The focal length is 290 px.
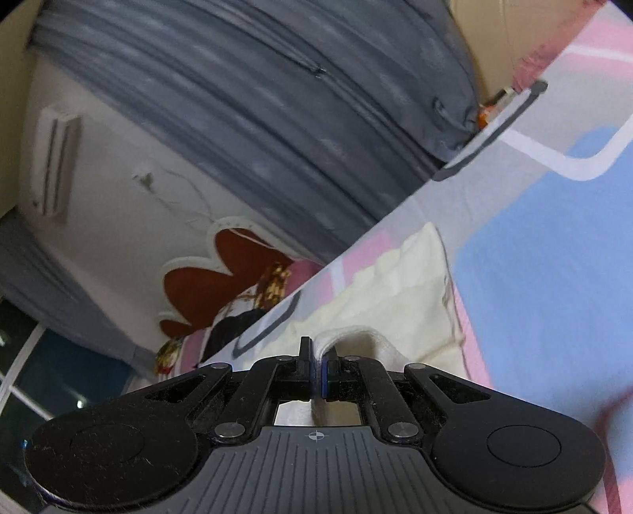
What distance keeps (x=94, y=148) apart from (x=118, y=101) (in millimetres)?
467

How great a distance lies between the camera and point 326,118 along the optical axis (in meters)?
1.10

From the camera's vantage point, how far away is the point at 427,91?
89.9cm

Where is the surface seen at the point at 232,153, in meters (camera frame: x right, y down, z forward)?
(-0.364, -0.526, 1.178)

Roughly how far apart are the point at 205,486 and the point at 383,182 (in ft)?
4.35

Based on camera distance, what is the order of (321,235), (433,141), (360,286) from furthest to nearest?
(321,235) > (433,141) > (360,286)

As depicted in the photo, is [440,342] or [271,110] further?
[271,110]

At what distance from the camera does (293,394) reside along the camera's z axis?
0.09 metres

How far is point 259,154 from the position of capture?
46.58 inches

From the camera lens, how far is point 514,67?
31.07 inches

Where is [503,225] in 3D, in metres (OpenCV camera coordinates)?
(0.193, -0.049, 0.253)

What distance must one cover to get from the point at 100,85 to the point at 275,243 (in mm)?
1304

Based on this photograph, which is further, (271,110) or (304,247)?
(304,247)

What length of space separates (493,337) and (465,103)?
1055 millimetres

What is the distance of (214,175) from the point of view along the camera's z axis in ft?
4.17

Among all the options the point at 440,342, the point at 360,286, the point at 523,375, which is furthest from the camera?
the point at 360,286

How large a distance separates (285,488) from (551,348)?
21.0 cm

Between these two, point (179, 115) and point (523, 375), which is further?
point (179, 115)

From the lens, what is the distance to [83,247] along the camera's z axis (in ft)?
5.64

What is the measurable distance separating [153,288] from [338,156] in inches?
62.13

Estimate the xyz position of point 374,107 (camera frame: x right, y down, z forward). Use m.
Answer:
(0.240, -0.668, 1.031)

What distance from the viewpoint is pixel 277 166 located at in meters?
1.21

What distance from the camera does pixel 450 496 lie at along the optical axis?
0.119 ft
